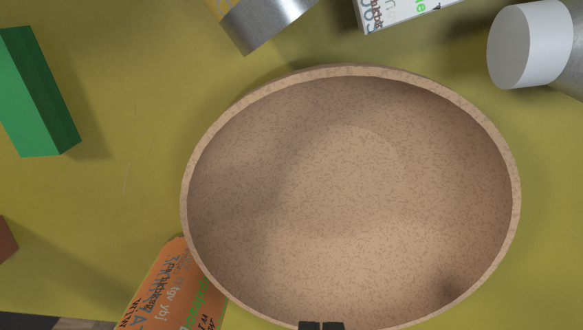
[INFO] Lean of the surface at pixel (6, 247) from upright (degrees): 0 deg
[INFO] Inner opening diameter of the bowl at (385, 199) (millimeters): 147 millimetres
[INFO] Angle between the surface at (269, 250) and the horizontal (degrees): 32 deg
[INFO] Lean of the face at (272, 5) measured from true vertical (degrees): 87 deg
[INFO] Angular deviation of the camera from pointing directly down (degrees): 29 deg
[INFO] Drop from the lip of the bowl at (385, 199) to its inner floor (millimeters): 40 millimetres
